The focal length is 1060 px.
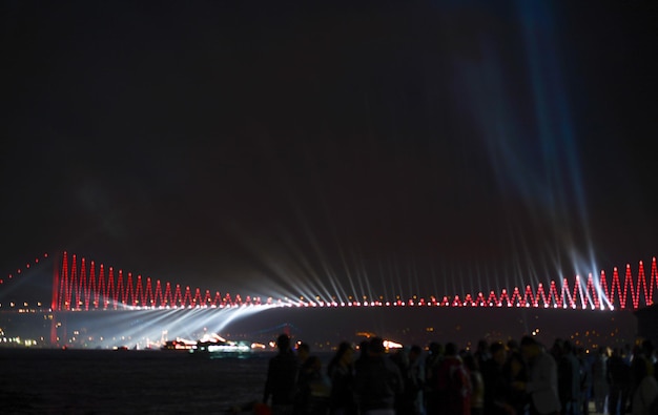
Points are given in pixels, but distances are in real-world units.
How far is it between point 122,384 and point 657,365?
46.3m

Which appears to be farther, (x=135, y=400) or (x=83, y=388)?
(x=83, y=388)

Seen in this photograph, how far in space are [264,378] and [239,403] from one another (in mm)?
33484

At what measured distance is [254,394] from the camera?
43531mm

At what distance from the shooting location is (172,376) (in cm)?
7094

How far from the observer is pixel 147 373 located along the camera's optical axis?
3086 inches

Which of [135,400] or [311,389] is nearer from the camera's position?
[311,389]

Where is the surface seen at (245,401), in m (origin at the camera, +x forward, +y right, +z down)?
(37.31, -2.95, 6.86)

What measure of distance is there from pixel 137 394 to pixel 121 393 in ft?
6.19

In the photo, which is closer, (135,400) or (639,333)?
(135,400)

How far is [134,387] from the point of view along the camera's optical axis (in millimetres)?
53562

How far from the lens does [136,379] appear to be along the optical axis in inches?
2562

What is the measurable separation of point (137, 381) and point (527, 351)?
5231 centimetres

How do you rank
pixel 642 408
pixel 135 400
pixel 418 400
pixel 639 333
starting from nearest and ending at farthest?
1. pixel 642 408
2. pixel 418 400
3. pixel 135 400
4. pixel 639 333

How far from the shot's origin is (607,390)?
22125 mm

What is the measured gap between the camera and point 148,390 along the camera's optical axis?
49.0m

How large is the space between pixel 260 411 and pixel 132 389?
42.9m

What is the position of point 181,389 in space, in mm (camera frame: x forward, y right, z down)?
(49938, -6969, 8581)

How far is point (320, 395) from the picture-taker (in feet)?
37.9

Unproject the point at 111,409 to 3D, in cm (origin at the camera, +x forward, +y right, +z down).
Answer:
(3441, -706, 656)

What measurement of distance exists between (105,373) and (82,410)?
45544mm

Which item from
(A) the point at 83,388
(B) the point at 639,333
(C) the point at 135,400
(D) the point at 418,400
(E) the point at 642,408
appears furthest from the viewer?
(B) the point at 639,333

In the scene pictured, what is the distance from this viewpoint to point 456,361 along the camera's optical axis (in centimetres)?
1157
